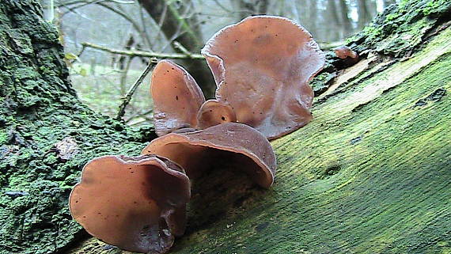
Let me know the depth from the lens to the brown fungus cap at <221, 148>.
0.285 m
